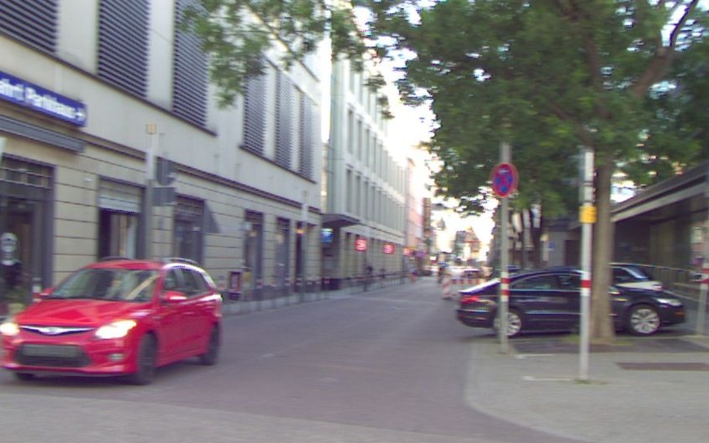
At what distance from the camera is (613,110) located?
14.4 m

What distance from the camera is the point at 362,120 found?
65633 millimetres

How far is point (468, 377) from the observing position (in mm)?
10832

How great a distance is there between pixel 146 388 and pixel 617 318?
39.2 feet

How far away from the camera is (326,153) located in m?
54.1

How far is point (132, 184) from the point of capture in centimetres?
2196

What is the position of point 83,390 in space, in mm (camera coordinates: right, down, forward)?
(-2907, 1735, 8477)

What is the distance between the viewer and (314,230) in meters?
45.9

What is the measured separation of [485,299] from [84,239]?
365 inches

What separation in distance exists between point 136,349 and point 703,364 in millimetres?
7666

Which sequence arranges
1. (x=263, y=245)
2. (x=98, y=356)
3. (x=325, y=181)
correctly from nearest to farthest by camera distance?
(x=98, y=356) < (x=263, y=245) < (x=325, y=181)

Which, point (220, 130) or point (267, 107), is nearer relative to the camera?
point (220, 130)

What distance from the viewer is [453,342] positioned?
1578 cm

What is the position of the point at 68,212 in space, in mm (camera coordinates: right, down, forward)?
(-6479, -210, 18051)

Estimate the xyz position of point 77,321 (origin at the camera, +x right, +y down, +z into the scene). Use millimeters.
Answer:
(-3157, 1095, 9045)

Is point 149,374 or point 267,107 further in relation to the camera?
point 267,107

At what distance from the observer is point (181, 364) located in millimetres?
11234

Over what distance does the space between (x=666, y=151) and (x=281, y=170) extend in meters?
23.5

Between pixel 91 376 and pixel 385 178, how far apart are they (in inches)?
2794

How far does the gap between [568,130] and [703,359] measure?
13.0 ft

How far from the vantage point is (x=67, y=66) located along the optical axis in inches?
711

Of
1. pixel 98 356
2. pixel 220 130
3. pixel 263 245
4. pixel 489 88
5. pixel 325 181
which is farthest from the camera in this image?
pixel 325 181

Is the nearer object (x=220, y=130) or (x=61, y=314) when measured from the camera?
(x=61, y=314)
